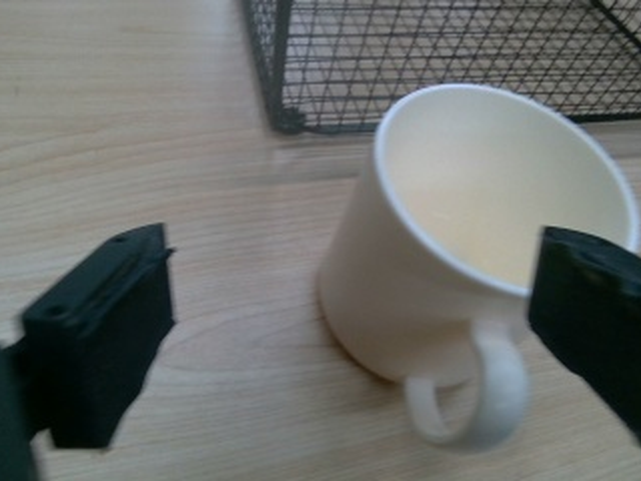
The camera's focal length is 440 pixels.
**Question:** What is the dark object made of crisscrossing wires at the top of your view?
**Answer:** A wire mesh basket or rack

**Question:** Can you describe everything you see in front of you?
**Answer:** A white mug stands on a light wooden surface, with its handle turned toward me. Behind it is part of a black wire mesh basket or rack. My two dark gripper fingers are in view, one on the left and one overlapping the right side of the mug.

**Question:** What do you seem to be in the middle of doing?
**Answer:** Probably reaching to grasp the mug

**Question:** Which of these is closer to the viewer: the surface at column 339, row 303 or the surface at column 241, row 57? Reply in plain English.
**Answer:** Weighing the surface at column 339, row 303 against the surface at column 241, row 57 for camera distance, the nearer is the surface at column 339, row 303.

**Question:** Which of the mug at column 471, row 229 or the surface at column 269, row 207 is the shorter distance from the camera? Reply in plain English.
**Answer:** Of the surface at column 269, row 207 and the mug at column 471, row 229, the one nearer the lens is the mug at column 471, row 229.

